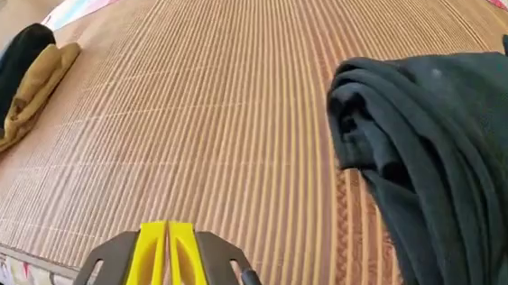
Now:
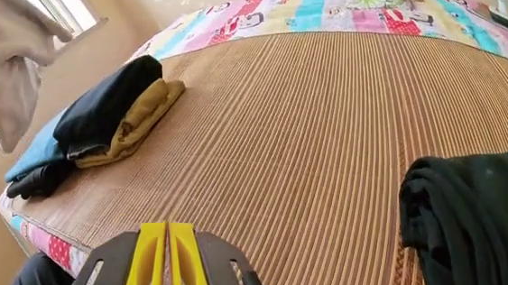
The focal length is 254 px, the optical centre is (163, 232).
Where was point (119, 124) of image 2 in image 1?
[12, 103]
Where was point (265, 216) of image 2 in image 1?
[168, 165]
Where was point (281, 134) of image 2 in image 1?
[180, 74]
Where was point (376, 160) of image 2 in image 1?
[294, 81]
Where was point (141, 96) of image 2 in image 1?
[30, 67]
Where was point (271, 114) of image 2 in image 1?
[168, 56]
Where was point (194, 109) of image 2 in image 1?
[89, 69]
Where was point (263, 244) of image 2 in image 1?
[169, 195]
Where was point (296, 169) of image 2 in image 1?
[199, 106]
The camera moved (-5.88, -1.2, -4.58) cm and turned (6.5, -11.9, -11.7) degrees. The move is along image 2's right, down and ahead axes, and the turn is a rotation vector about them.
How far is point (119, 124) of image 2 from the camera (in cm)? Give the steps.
Same point in image 1: (12, 103)
Lens distortion: too large to triangulate
Depth ≈ 56.8 cm
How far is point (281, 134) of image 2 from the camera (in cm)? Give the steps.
Same point in image 1: (180, 74)
Lens distortion: too large to triangulate
Depth ≈ 36.9 cm
